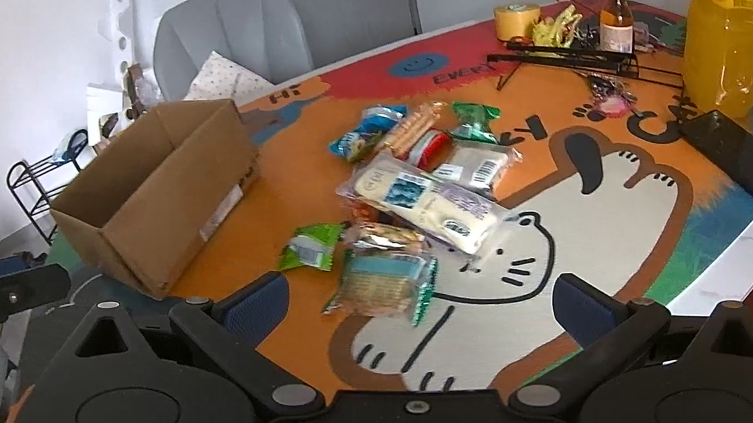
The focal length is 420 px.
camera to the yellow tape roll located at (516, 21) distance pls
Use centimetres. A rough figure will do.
64 cm
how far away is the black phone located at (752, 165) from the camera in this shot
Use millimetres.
315 mm
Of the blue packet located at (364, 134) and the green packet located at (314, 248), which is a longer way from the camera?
the blue packet
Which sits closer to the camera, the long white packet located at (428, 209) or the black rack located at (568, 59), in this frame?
the long white packet
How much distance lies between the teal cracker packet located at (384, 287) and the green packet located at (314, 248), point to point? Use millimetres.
73 mm
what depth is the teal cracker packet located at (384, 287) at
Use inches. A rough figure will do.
11 in
